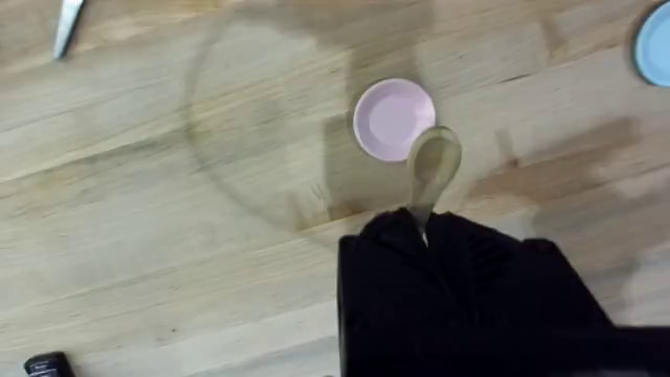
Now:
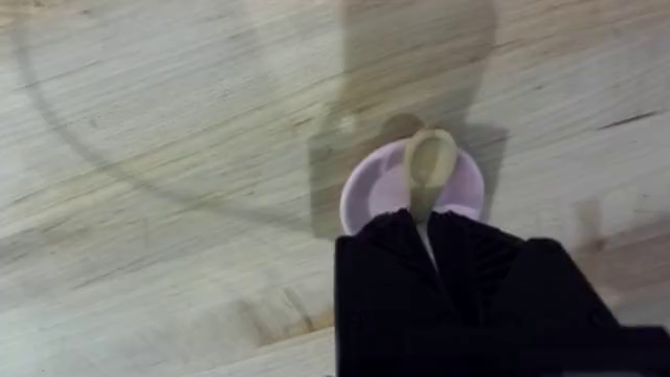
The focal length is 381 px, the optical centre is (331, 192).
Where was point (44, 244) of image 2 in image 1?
[183, 140]
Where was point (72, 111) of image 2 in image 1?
[218, 59]
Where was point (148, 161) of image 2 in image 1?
[250, 90]
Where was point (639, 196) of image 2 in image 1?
[533, 128]
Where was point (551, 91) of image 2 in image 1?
[468, 59]
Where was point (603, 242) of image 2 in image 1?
[517, 161]
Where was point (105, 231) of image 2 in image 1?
[219, 133]
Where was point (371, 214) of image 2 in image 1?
[371, 129]
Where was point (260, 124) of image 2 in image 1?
[312, 71]
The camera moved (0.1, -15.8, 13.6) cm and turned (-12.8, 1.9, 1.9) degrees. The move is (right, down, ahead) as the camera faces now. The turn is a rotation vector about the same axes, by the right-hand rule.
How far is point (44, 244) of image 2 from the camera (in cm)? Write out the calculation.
Match in image 1: (183, 140)
Lens distortion: small
With the camera's turn undone = (183, 140) rotated by (12.8, -1.9, -1.9) degrees = (156, 53)
Disparity in y = 53 - 244 = -191 px
Pixels from centre = 53 - 192 = -139 px
Depth = (focal length × move down - pixels from centre × move ahead) / disparity = (381 × (-15.8) - (-139) × 13.6) / (-191) = (-6019.8 - (-1890.4)) / (-191) = -4129.4 / (-191) = 21.6 cm
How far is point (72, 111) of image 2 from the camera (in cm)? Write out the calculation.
Match in image 1: (218, 59)
Lens distortion: small
With the camera's turn undone = (218, 59) rotated by (12.8, -1.9, -1.9) degrees = (184, -44)
Disparity in y = -44 - 111 = -155 px
Pixels from centre = -44 - 192 = -236 px
Depth = (focal length × move down - pixels from centre × move ahead) / disparity = (381 × (-15.8) - (-236) × 13.6) / (-155) = (-6019.8 - (-3209.6)) / (-155) = -2810.2 / (-155) = 18.1 cm
